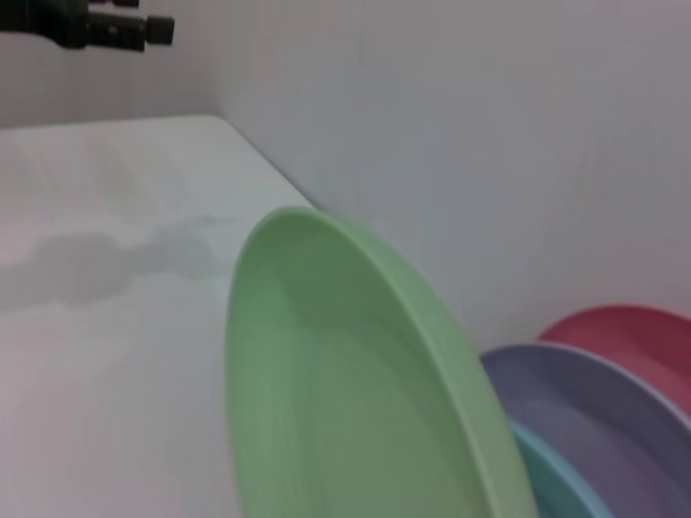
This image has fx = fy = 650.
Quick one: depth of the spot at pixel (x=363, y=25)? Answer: 0.599 m
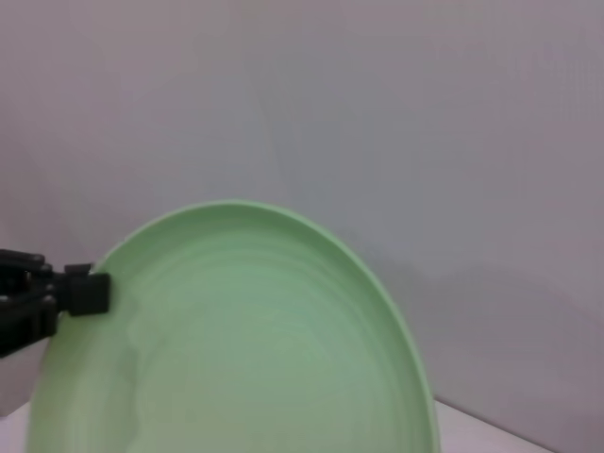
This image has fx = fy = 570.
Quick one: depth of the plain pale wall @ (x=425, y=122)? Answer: 0.381 m
